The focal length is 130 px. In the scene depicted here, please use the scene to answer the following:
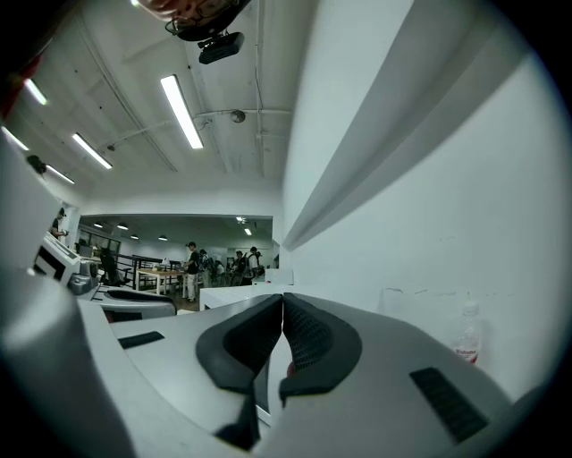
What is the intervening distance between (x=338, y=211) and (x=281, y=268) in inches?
78.87

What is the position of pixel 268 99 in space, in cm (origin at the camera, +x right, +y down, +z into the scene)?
(-21.2, -164.4, 138.8)

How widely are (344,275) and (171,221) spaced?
6.08m

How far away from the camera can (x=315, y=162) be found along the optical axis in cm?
68.3

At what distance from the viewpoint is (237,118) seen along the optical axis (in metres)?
1.41

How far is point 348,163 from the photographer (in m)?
0.51

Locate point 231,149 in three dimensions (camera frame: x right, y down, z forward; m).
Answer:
(-1.033, -1.481, 2.354)

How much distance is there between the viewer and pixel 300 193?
3.414 feet

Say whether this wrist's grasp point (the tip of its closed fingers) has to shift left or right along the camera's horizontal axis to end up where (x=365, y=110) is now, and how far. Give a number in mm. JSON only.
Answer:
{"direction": "right", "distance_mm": 236}

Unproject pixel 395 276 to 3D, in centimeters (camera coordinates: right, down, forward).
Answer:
(36.0, 16.7, 35.4)

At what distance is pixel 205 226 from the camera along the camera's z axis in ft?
14.93

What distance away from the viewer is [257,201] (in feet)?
9.30

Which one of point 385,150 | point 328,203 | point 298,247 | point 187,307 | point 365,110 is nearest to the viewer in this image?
point 365,110

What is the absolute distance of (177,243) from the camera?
169.10 inches

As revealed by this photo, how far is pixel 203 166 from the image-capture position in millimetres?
2850

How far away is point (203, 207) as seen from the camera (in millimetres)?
2673

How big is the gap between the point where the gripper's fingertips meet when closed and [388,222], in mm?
476

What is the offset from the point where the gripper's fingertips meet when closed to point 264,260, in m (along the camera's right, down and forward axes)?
(-0.761, 1.247, 4.783)

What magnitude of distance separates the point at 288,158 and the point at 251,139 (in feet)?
3.00

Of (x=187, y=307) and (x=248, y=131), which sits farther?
(x=187, y=307)

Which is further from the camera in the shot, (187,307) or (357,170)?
(187,307)

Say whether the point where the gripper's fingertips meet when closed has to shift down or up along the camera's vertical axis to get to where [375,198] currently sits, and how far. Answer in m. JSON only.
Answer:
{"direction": "up", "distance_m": 0.160}

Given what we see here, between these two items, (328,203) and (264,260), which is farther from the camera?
(264,260)

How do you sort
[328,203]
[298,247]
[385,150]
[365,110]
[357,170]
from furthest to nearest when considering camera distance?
1. [298,247]
2. [328,203]
3. [357,170]
4. [385,150]
5. [365,110]

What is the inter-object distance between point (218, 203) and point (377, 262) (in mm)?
2966

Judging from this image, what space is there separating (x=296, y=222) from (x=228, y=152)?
218.6cm

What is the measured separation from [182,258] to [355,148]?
18.737 ft
